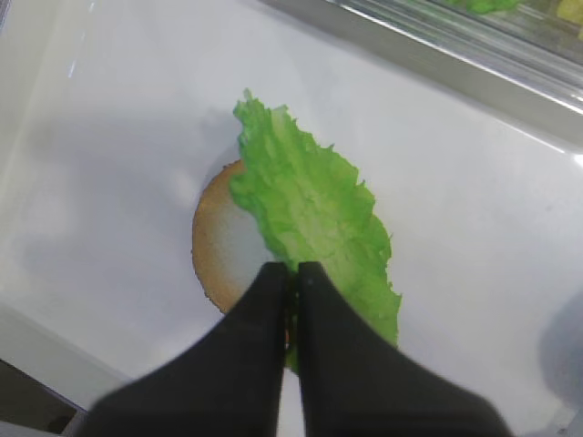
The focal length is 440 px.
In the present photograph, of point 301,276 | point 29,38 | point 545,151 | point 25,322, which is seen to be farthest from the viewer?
point 25,322

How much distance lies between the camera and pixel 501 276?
22.5 centimetres

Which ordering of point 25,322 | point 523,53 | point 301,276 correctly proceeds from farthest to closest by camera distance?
point 25,322 > point 523,53 > point 301,276

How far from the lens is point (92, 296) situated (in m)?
0.270

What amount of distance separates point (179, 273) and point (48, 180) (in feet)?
0.319

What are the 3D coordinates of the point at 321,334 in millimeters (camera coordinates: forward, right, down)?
(80, 5, 23)

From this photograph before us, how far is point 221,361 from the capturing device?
69 mm

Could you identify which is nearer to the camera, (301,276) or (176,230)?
(301,276)

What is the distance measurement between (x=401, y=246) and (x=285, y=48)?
0.392 feet

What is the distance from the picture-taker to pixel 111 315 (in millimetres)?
269

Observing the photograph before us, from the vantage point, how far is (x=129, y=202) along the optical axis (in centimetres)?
25.9

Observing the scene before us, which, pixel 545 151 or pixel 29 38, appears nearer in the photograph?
pixel 545 151

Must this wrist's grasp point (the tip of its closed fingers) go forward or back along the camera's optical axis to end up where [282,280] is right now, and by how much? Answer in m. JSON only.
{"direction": "back", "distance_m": 0.018}

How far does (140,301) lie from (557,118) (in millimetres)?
238

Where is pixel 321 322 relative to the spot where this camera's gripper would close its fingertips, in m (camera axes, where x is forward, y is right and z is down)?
(-0.038, 0.006, -0.003)

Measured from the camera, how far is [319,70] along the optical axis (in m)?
0.230

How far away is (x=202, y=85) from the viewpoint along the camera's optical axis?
0.243m

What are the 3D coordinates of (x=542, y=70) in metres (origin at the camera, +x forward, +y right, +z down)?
(0.187, 0.104, -0.056)

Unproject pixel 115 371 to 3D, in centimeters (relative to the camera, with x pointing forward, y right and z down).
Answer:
(27.4, -10.9, 10.2)

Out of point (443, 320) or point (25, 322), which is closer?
point (443, 320)

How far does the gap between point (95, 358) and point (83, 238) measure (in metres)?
0.075

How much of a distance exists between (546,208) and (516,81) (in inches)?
2.58

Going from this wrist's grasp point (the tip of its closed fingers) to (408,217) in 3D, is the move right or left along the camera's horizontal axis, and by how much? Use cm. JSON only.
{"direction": "right", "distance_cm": 6.0}

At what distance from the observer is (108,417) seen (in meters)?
0.051

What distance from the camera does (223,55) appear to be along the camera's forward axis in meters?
0.239

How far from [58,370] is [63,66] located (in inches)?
7.00

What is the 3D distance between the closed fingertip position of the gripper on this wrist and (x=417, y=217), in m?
0.126
